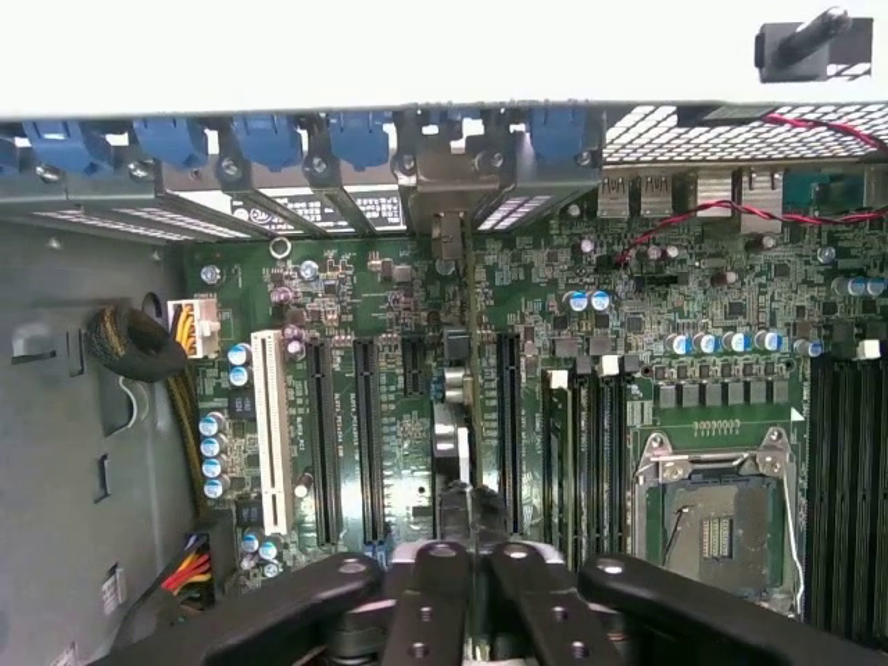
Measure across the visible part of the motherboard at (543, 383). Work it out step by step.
Actual size ≈ 27.5 cm
Edge pixels: (196, 368), (810, 396)
Apparent size = √((810 - 196)² + (396 - 368)²) = 615 px
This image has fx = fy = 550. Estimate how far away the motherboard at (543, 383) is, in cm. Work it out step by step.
Depth = focal length · actual size / apparent size = 550 · 27.5 / 615 = 24.6 cm
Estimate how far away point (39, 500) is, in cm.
15.1
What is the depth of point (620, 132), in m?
0.16
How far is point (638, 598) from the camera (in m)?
0.09
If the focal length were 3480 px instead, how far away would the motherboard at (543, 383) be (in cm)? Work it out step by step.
Depth = focal length · actual size / apparent size = 3480 · 27.5 / 615 = 155.6 cm
